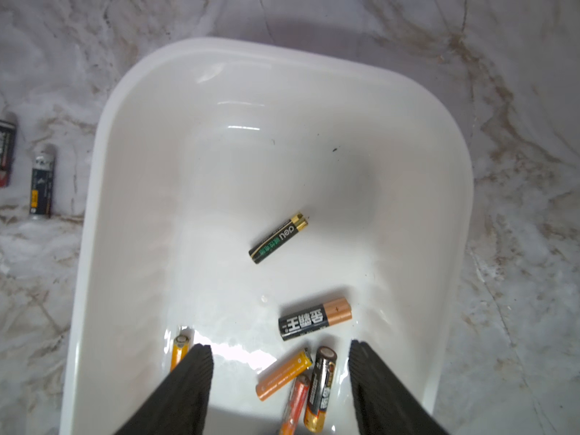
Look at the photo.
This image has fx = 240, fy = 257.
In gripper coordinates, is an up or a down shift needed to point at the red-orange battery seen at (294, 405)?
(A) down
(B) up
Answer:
(A)
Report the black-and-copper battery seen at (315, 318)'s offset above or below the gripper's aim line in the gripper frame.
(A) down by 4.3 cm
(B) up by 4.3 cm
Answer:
(A)
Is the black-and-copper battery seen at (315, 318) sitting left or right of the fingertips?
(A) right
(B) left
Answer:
(A)
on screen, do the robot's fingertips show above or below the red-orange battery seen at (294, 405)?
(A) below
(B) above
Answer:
(B)
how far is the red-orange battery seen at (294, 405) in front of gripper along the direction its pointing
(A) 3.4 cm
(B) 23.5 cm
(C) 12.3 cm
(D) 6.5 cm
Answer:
(A)
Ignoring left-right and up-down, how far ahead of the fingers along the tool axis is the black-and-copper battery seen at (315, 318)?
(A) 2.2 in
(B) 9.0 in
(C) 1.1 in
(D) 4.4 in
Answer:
(A)
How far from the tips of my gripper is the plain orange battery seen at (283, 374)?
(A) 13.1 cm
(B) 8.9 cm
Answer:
(B)
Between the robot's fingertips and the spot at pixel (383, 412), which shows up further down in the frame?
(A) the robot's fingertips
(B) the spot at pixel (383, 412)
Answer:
(B)
